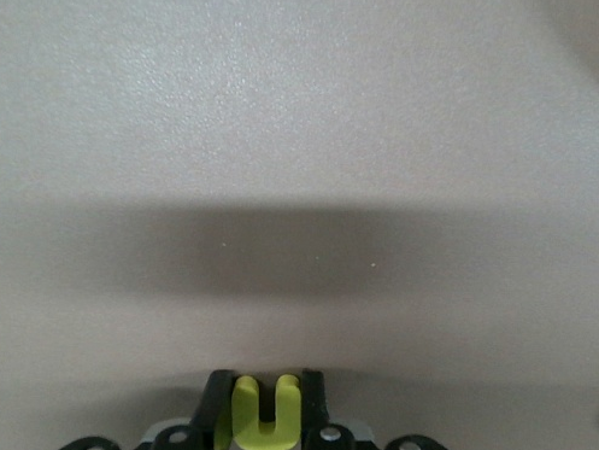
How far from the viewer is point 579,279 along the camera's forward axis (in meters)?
0.16

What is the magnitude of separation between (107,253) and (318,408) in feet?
0.27

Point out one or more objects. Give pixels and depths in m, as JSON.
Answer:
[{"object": "yellow-green u-shape", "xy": [266, 440], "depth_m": 0.150}]

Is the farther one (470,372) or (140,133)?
(470,372)

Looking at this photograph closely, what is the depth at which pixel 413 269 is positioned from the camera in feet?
0.51

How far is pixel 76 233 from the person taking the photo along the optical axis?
0.15 metres

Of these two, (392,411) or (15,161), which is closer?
(15,161)

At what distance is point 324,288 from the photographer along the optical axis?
0.15 metres

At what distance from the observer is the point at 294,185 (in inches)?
5.88

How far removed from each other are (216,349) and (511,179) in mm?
113

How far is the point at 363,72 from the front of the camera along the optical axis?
14.6cm

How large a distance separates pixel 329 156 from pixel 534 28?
0.08 m

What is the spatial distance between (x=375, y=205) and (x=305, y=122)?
0.04m

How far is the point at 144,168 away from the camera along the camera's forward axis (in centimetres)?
14.5

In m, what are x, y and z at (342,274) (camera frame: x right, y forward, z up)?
(0.014, 0.155, -0.016)

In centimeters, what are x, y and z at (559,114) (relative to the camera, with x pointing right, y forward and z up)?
(8.5, 15.3, 3.6)

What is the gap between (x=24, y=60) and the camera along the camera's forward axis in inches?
5.42
